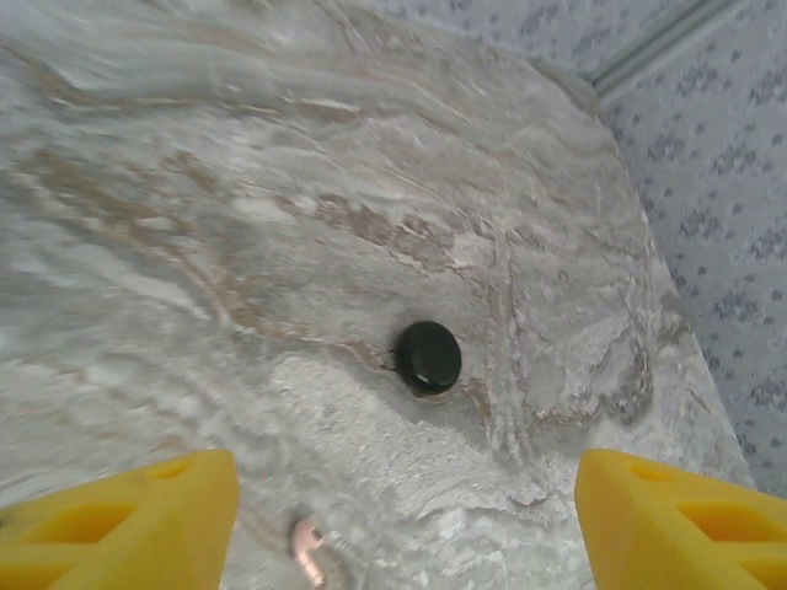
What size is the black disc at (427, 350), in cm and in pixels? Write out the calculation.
True span ≈ 4.8 cm
Edge pixels: (427, 321), (427, 395)
Span in the image = 395 - 321 = 74 px
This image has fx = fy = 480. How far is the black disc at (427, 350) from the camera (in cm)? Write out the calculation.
Distance = focal length * true span / span in the image = 480 * 4.8 / 74 = 31.1 cm
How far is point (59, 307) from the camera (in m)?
0.220
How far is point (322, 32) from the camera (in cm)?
38.2
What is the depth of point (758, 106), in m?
0.575
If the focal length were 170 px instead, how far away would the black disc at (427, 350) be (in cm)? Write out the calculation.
Distance = focal length * true span / span in the image = 170 * 4.8 / 74 = 11.0 cm
